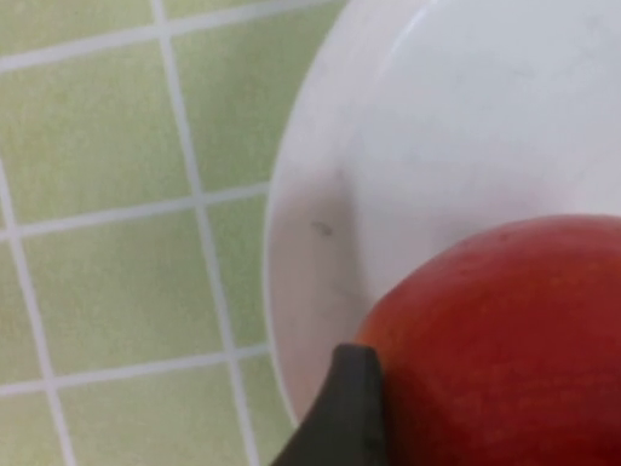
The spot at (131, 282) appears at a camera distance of 18.7cm.
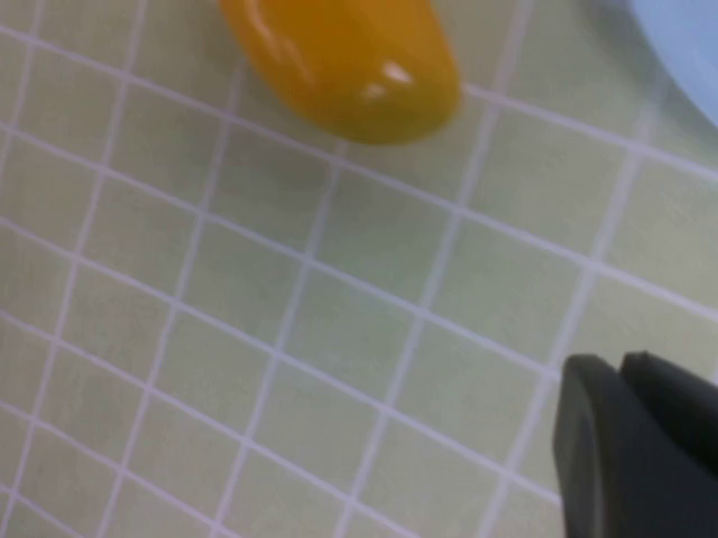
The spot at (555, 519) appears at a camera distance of 25.6cm.
